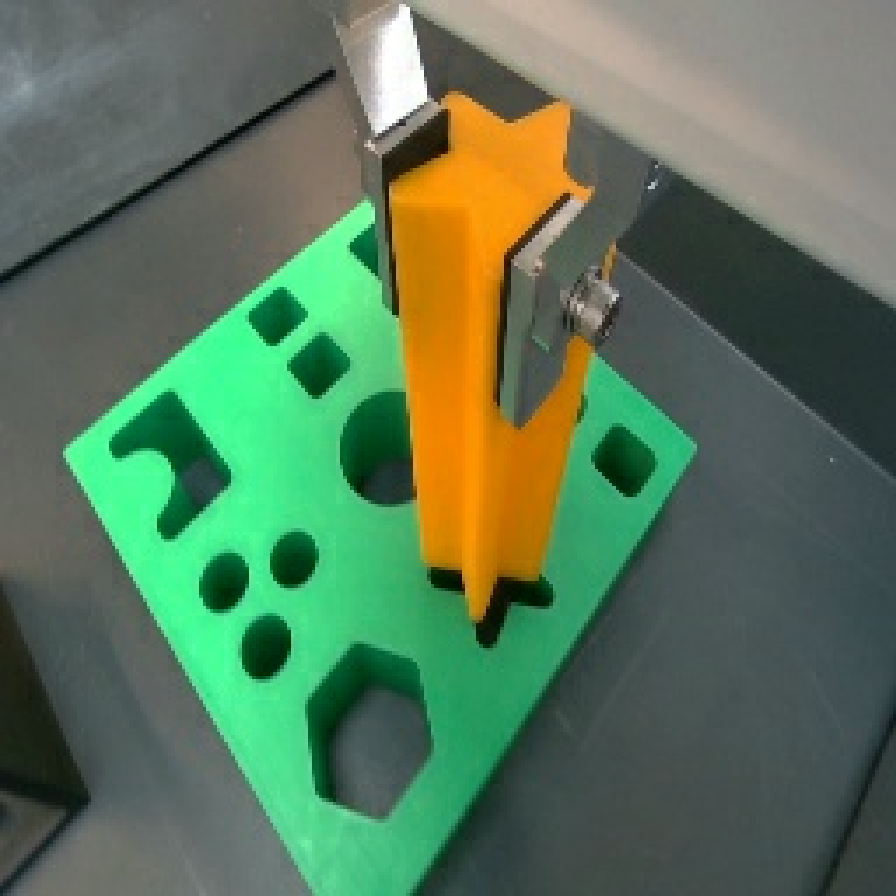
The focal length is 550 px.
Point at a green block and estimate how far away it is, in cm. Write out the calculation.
Position in the image: (253, 523)
Endpoints: (121, 406), (546, 683)
Size in the image = sqrt((546 - 121)^2 + (683 - 406)^2) = 507 px
True size ≈ 23.9 cm
Depth = focal length * true size / size in the image = 550 * 23.9 / 507 = 25.9 cm
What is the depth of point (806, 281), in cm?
31.9
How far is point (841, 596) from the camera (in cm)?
29.8
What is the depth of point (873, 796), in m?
0.26
